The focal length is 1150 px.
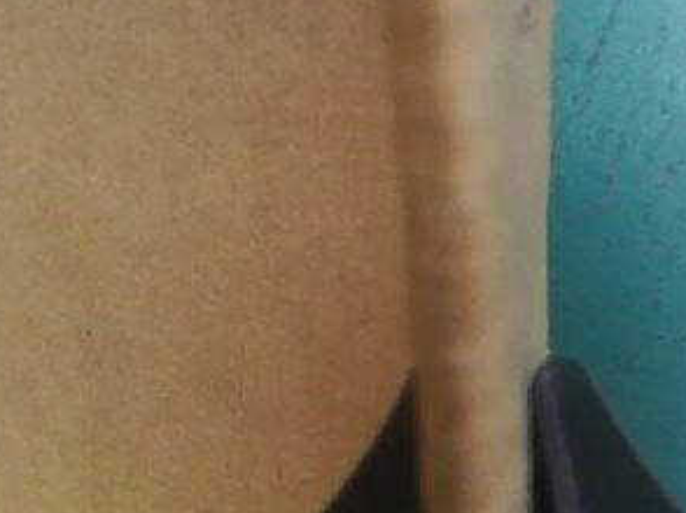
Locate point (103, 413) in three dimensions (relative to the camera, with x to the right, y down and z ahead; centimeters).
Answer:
(-3.6, 2.4, 18.7)

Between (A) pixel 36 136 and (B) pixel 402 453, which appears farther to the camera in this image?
(A) pixel 36 136

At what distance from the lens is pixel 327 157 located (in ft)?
0.536

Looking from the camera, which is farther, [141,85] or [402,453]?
[141,85]

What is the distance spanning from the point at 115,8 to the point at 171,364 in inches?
2.14

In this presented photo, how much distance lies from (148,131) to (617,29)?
21.4 centimetres

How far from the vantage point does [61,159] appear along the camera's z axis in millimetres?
172

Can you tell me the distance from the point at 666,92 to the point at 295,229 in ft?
0.663

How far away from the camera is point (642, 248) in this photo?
33.4cm

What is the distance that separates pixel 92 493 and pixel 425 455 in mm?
107

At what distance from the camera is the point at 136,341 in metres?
0.181

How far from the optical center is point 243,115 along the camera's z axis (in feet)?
0.537

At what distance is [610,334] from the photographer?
336 mm

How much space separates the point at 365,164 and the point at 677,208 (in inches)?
7.66

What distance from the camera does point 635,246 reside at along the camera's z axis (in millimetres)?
335

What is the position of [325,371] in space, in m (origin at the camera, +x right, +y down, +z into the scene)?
(-0.002, 0.017, 0.176)

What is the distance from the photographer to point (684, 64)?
0.334 metres

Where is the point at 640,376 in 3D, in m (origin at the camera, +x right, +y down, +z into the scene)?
(0.086, 0.035, 0.331)

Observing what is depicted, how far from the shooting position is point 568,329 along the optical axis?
340 millimetres

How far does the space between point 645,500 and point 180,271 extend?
98 millimetres
